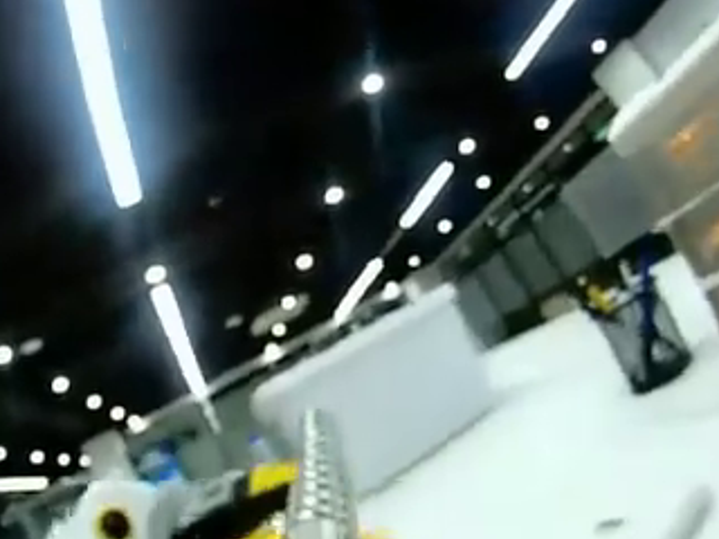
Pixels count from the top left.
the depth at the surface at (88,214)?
281.1 centimeters

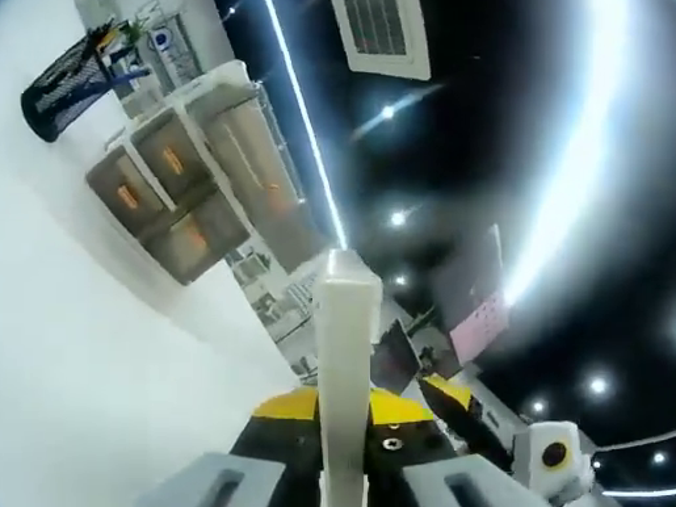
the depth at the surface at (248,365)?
43.1 centimeters

